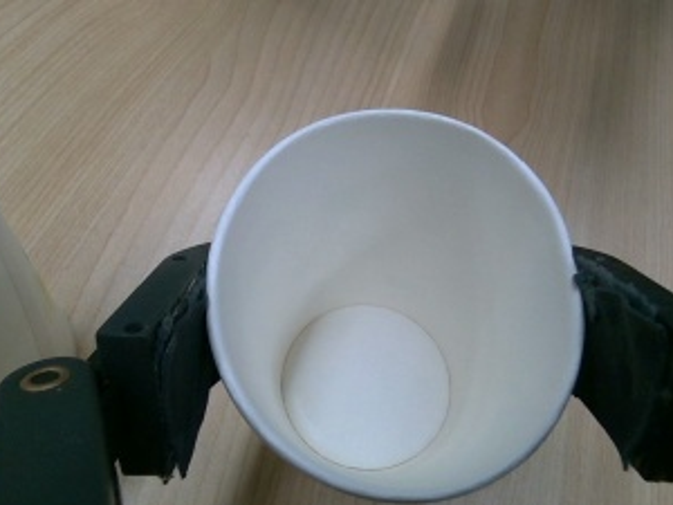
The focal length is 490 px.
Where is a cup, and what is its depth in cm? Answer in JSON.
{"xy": [393, 308], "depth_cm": 14.0}
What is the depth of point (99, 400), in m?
0.062
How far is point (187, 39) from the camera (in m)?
0.211
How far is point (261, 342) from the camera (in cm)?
10.5
